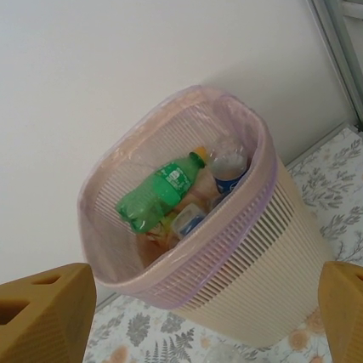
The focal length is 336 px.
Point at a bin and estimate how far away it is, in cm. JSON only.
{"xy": [272, 261], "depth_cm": 37.9}
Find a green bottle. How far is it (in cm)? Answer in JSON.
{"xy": [157, 194], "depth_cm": 47.2}
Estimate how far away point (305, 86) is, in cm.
65.9
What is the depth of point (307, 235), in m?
0.404
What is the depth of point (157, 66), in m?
0.550
